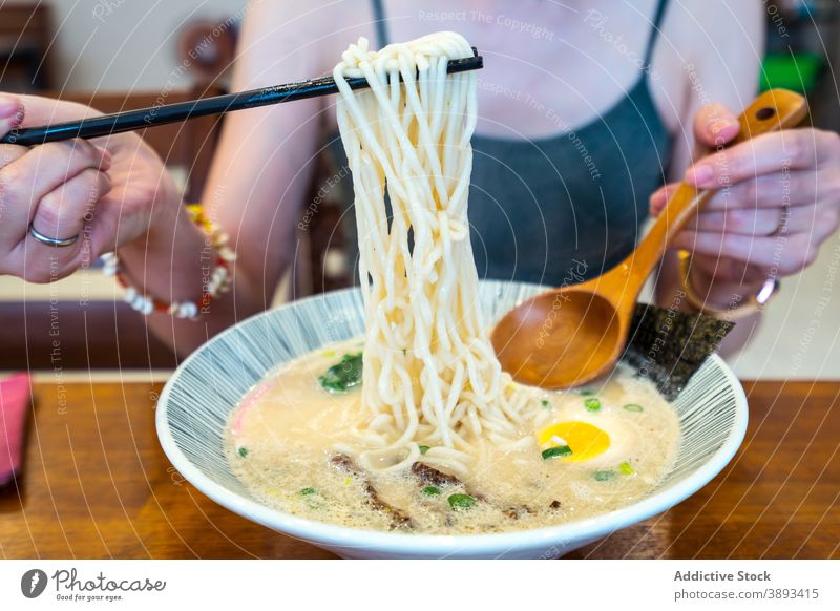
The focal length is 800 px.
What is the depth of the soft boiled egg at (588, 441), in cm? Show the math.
Edges: (538, 440), (629, 440)
True span across the view ≈ 4.0 cm
Apparent span = 629 - 538 = 91 px
Distance = focal length × true span / apparent span = 800 × 4.0 / 91 = 35.2 cm
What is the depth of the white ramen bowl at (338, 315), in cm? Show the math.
Edges: (163, 385), (706, 485)
True span across the view ≈ 22.9 cm
Apparent span = √((706 - 163)² + (485 - 385)²) = 552 px
Distance = focal length × true span / apparent span = 800 × 22.9 / 552 = 33.2 cm
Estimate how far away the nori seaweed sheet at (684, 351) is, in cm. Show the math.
Edges: (731, 322), (666, 400)
True span across the view ≈ 4.9 cm
Apparent span = √((731 - 666)² + (400 - 322)²) = 102 px
Distance = focal length × true span / apparent span = 800 × 4.9 / 102 = 38.4 cm
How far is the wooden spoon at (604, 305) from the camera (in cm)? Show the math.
Edges: (503, 368), (806, 106)
True span across the view ≈ 20.3 cm
Apparent span = √((806 - 503)² + (368 - 106)²) = 401 px
Distance = focal length × true span / apparent span = 800 × 20.3 / 401 = 40.5 cm
